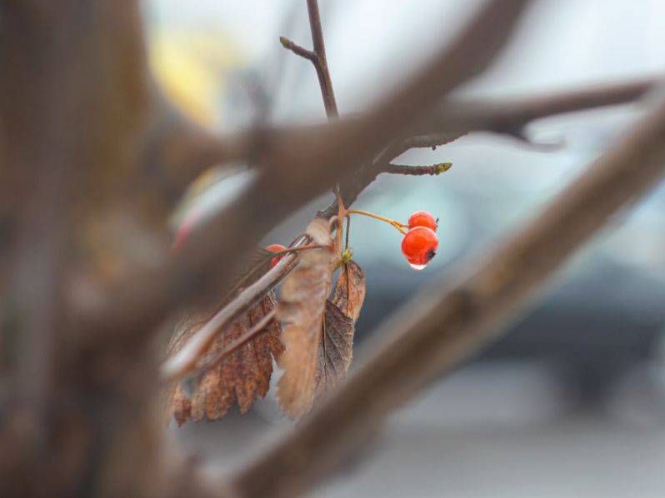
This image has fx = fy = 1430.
Query: What's the camera's distance to the pair of red berries (m)? Tell me briefly.
Result: Somewhere near 0.379 m.
Query: Range to the withered leaf at pixel 304,321 (m)? Tell me briefly.
Result: 0.320 m or so.
Query: is the camera less than 0.18 m away from pixel 20,354
Result: No.
Query: Okay, pixel 317,238 versus pixel 232,231: which one's closer to the camera? Answer in a sentence.
Result: I'd say pixel 232,231.
Query: What's the depth to pixel 164,210 (m)? Tell me briefly.
Result: Maybe 0.283 m.
Query: What is the direct line distance between the withered leaf at pixel 304,321 and the pair of red berries at pixel 420,240 (m)? Tell me briefly.
Result: Around 0.067 m.
